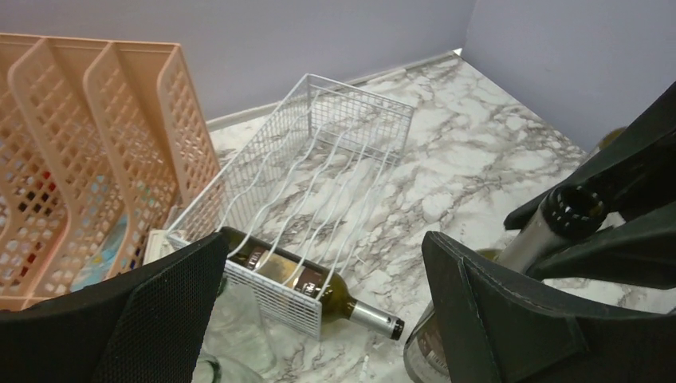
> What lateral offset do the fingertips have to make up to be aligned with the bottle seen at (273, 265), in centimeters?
8.0 to the left
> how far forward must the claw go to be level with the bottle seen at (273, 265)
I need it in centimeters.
14.1
